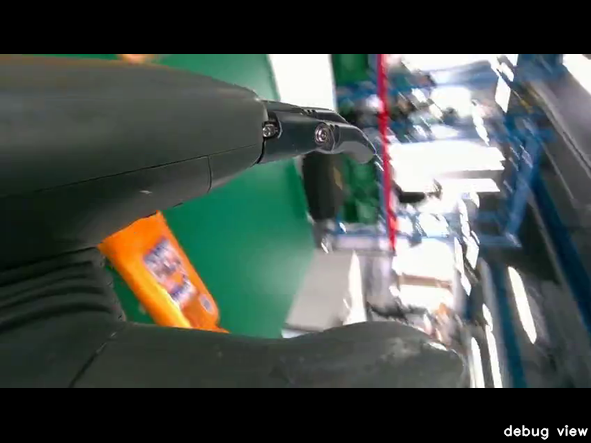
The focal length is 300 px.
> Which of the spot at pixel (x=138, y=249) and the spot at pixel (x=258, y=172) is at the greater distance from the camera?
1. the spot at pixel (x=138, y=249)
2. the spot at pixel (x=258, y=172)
2.
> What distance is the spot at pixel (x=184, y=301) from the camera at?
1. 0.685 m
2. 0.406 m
2.
